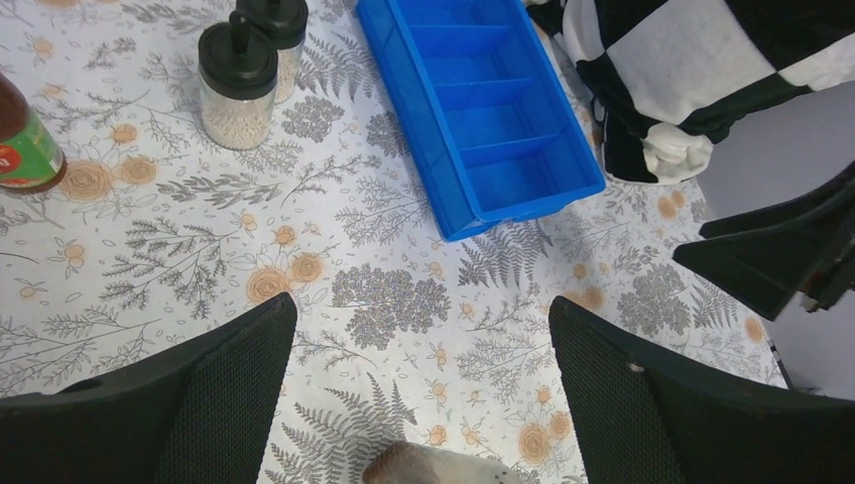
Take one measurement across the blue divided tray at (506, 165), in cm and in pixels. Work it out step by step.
Actual span ≈ 20.7 cm
Edges: (402, 127), (552, 69)
Apparent span = √((552 - 402)² + (127 - 69)²) = 161 px
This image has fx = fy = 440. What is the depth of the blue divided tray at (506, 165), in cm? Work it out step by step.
Distance = focal length · actual span / apparent span = 440 · 20.7 / 161 = 56.6 cm
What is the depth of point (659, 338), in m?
0.597
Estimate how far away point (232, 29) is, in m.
0.327
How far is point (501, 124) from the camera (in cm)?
59.5
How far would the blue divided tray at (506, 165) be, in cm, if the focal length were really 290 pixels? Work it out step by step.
Distance = focal length · actual span / apparent span = 290 · 20.7 / 161 = 37.3 cm
